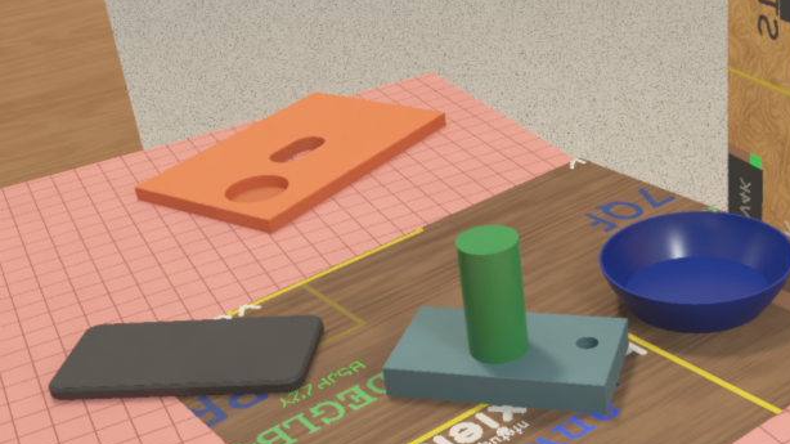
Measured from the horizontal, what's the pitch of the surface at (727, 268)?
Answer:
0°
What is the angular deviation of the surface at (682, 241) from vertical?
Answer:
30°
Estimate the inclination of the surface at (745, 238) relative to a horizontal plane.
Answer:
62°
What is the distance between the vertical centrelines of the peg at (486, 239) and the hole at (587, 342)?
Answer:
4.7cm
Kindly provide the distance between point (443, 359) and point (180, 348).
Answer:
16.4cm
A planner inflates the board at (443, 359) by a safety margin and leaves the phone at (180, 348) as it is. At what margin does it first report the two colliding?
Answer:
5.0cm
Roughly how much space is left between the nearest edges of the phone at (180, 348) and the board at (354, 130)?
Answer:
12.4cm
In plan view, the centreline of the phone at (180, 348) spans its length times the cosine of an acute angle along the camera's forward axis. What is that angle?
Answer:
78°
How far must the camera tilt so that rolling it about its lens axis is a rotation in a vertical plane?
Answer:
26°
